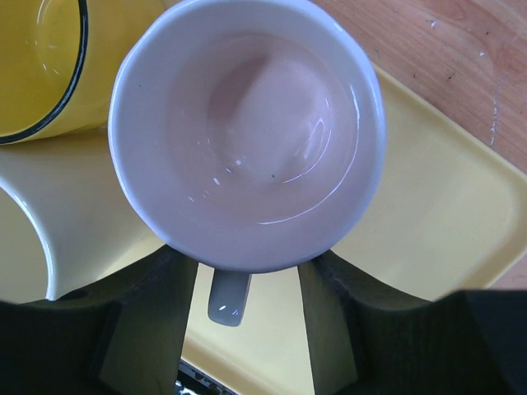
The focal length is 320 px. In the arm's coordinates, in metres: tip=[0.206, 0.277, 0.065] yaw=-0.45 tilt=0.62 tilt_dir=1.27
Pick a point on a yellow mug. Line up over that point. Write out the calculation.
Yellow mug: pixel (64, 48)
Spot straight below the gripper: (247, 237)
Gap right in the image ≈ -0.108 m
Gap up in the image ≈ 0.091 m
Image right, in the arm's axes = (cos(yaw), sin(yaw)) = (cos(-0.45), sin(-0.45)) = (0.900, -0.435)
Image up, in the arm's axes = (-sin(yaw), cos(yaw)) = (0.435, 0.900)
Move = gap right × image right + gap up × image up = -0.108 × (0.900, -0.435) + 0.091 × (0.435, 0.900) = (-0.058, 0.129) m
New position = tip + move = (0.206, 0.277) + (-0.058, 0.129) = (0.148, 0.406) m
Length of the move = √((-0.058)² + 0.129²) = 0.141 m
Lined up to begin with (within 0.02 m)? 0.141 ≥ 0.02, so no
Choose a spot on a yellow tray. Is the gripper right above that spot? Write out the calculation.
Yellow tray: pixel (441, 230)
Spot straight below the gripper: (247, 237)
Gap right in the image ≈ 0.108 m
Gap up in the image ≈ -0.010 m, after correcting for the viewing angle (in raw pixels, the point is above the landing spot)
Image right, in the arm's axes = (cos(yaw), sin(yaw)) = (cos(-0.45), sin(-0.45)) = (0.900, -0.435)
Image up, in the arm's axes = (-sin(yaw), cos(yaw)) = (0.435, 0.900)
Move = gap right × image right + gap up × image up = 0.108 × (0.900, -0.435) + (-0.010) × (0.435, 0.900) = (0.093, -0.056) m
New position = tip + move = (0.206, 0.277) + (0.093, -0.056) = (0.299, 0.221) m
Length of the move = √(0.093² + (-0.056)²) = 0.109 m
Lined up (within 0.02 m)? 0.109 ≥ 0.02, so no
